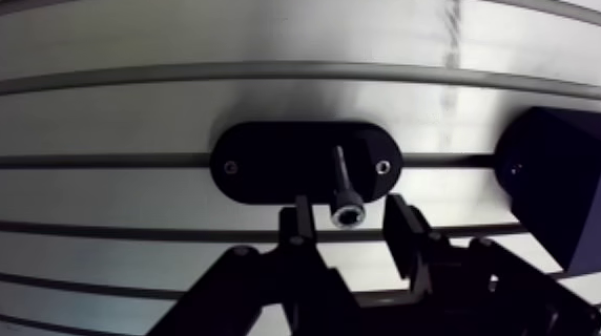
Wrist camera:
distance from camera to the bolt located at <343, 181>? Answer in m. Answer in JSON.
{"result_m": 0.188}
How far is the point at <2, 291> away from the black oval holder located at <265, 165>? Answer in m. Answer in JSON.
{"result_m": 0.254}
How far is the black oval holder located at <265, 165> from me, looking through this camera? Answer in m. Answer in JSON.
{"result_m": 0.210}
